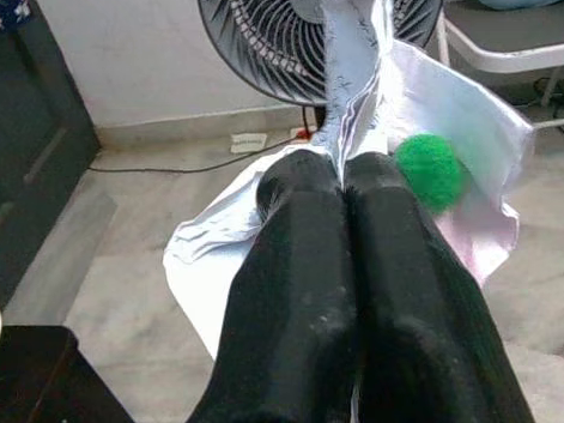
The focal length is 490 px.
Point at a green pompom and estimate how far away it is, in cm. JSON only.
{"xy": [426, 161], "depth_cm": 11.4}
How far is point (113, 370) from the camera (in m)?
0.924
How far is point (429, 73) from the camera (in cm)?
12.0
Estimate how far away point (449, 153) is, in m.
0.115
